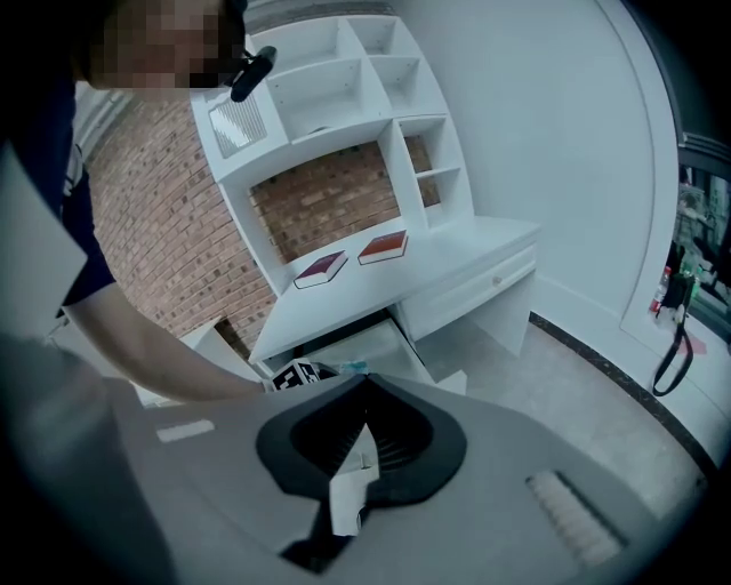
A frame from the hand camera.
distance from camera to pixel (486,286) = 458 millimetres
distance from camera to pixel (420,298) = 413 millimetres
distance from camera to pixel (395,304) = 426 millimetres
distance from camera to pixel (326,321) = 403 millimetres
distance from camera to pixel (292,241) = 880 millimetres
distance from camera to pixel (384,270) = 539 millimetres
